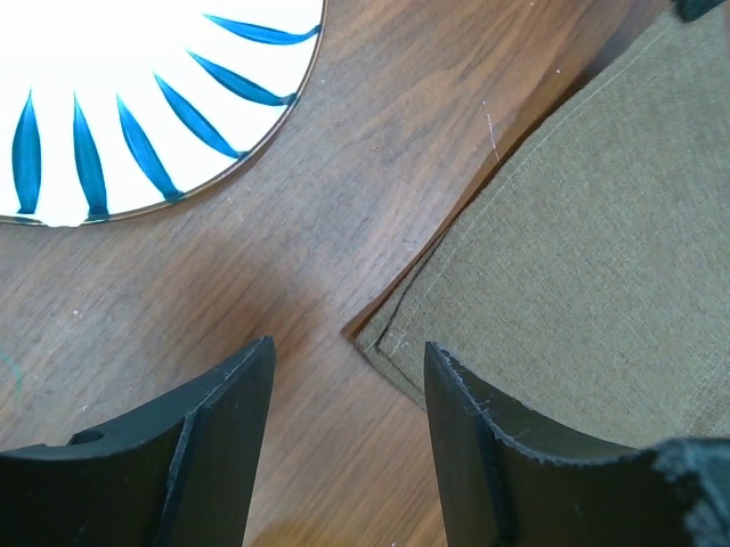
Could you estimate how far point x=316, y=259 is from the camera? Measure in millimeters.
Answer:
206 millimeters
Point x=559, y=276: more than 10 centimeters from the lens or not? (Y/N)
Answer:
Y
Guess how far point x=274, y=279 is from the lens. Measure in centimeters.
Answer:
20.0 centimeters
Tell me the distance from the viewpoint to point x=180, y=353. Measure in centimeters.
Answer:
18.9 centimeters
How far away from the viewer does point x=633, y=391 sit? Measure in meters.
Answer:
0.275 meters
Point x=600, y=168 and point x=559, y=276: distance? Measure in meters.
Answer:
0.070 meters
